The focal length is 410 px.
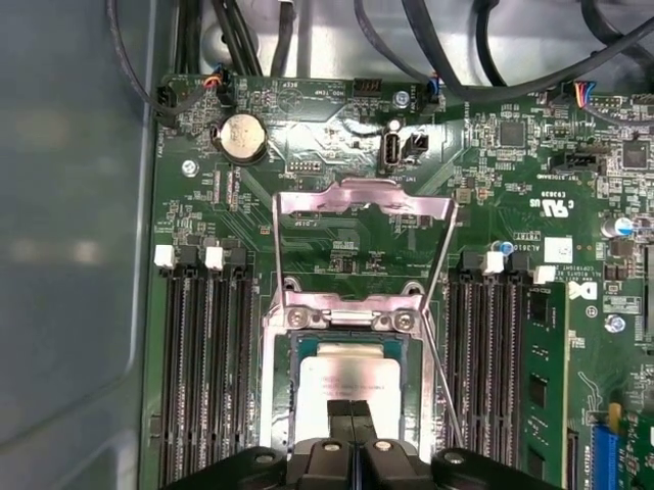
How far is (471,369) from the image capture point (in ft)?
0.583

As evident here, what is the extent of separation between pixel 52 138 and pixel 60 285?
4.4 centimetres

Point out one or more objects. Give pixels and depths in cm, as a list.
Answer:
- board [337,153]: 18.4 cm
- socket [274,338]: 17.8 cm
- load plate [363,195]: 12.8 cm
- cpu [353,381]: 17.1 cm

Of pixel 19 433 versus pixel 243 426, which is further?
pixel 243 426

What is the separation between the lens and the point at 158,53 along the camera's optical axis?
184mm

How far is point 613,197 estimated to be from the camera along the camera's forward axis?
18.5 centimetres

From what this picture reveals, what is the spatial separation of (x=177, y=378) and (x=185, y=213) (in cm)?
7.2

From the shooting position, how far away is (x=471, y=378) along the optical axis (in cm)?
17.8

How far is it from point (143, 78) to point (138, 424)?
15.1 cm

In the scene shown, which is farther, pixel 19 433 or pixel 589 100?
pixel 589 100

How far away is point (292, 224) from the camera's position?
0.182 m

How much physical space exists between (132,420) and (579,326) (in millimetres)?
203

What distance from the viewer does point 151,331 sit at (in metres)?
0.177

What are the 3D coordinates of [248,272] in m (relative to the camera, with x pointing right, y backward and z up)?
(-0.034, -0.179, -0.010)

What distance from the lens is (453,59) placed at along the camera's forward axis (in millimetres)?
201

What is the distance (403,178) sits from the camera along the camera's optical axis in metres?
0.183

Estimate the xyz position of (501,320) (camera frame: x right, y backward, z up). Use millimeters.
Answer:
(77, -178, -31)

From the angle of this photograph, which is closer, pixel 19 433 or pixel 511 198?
pixel 19 433
